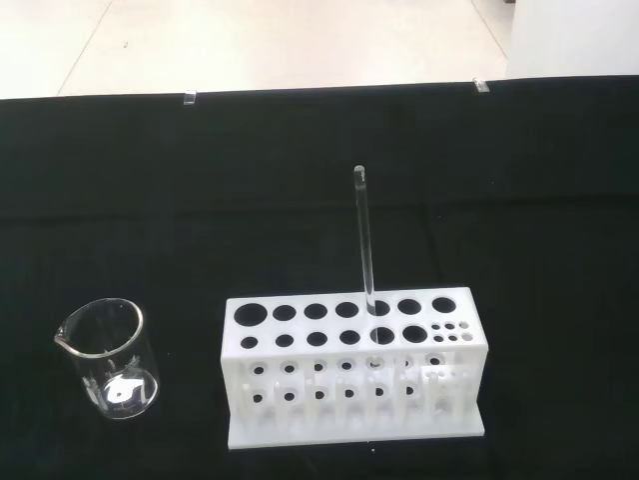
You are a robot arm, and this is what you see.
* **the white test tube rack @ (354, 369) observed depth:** 55 cm
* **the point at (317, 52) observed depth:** 253 cm
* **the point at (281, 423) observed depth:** 55 cm
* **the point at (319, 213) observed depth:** 80 cm
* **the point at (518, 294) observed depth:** 69 cm
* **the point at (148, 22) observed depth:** 277 cm
